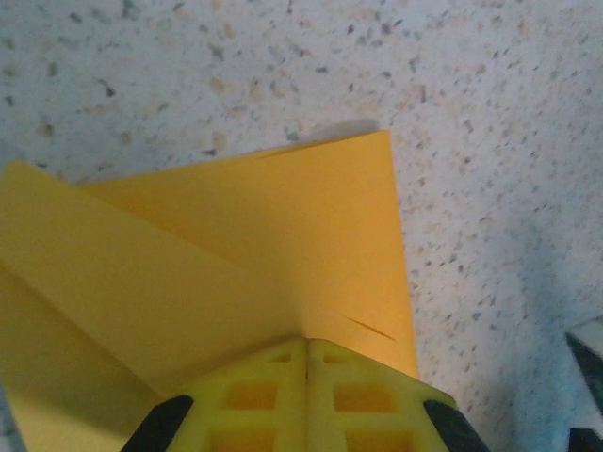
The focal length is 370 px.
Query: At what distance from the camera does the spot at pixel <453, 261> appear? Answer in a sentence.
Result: The spot at pixel <453, 261> appears at a camera distance of 120 mm.
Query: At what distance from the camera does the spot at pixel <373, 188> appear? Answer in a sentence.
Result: The spot at pixel <373, 188> appears at a camera distance of 99 mm.
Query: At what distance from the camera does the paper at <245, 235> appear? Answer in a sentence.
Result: The paper at <245, 235> appears at a camera distance of 82 mm.
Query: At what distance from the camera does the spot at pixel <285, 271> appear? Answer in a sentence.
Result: The spot at pixel <285, 271> appears at a camera distance of 88 mm.
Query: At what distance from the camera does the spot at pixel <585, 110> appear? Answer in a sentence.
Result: The spot at pixel <585, 110> appears at a camera distance of 151 mm.
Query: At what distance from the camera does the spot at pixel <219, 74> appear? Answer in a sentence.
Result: The spot at pixel <219, 74> appears at a camera distance of 77 mm.
